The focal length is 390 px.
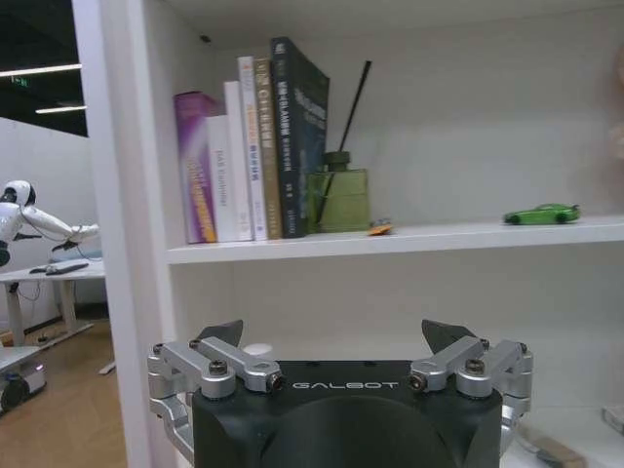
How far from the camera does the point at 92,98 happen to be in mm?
708

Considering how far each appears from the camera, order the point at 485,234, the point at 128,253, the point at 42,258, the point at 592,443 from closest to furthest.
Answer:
the point at 485,234
the point at 592,443
the point at 128,253
the point at 42,258

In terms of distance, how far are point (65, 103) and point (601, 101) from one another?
20.213 feet

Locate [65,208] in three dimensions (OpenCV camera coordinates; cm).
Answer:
(-254.1, -32.5, 389.4)

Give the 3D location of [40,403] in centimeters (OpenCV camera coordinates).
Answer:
(-164.4, 98.1, 228.6)

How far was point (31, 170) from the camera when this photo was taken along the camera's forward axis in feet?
11.75

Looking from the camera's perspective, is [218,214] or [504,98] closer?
[218,214]

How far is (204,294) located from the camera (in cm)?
58.1

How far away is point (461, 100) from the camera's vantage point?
0.64m

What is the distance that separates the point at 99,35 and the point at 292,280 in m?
0.57

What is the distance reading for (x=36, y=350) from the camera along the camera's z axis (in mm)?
2426

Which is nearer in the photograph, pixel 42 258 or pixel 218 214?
pixel 218 214

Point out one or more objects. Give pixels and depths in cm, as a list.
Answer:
- tiny green toy car (542, 214): 46.5 cm

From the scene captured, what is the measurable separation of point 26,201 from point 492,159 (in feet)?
9.37

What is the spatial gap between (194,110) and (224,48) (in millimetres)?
222

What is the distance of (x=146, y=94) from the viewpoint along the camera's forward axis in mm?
457

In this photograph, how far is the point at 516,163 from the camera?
647mm

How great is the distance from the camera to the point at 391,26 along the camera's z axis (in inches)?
24.51
